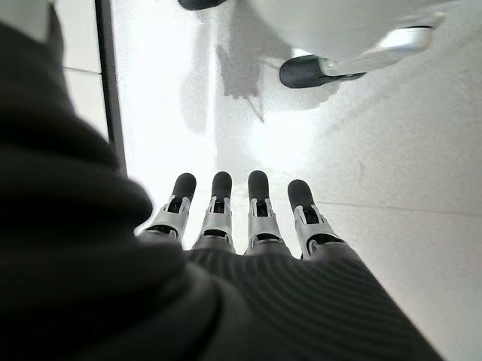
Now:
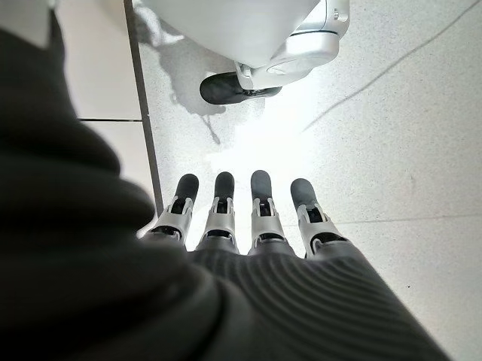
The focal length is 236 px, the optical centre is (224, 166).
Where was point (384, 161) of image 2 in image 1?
[335, 145]
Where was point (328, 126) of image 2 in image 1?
[284, 104]
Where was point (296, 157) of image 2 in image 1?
[251, 132]
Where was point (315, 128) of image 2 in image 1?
[272, 105]
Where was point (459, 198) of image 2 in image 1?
[409, 191]
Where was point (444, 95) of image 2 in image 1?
[406, 83]
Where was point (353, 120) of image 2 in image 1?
[309, 101]
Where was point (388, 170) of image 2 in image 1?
[338, 154]
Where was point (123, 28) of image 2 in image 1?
out of view
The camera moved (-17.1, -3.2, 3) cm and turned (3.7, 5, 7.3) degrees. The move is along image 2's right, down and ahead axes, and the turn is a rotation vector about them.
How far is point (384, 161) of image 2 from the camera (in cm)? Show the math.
Same point in image 1: (335, 145)
Lens distortion: too large to triangulate
Depth by eye ≈ 58.5 cm
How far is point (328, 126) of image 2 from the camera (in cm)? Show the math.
Same point in image 1: (284, 104)
Lens distortion: small
Without the rotation = (284, 104) rotated by (-3.7, -5, -7.3) degrees = (255, 115)
Shift in x = 255 - 328 = -73 px
Pixels from centre = 255 - 224 = 31 px
Depth = (focal length · move right - pixels from centre · move ahead) / shift = (236 · (-17.1) - 31 · 3) / (-73) = (-4035.6 - 93) / (-73) = -4128.6 / (-73) = 56.6 cm
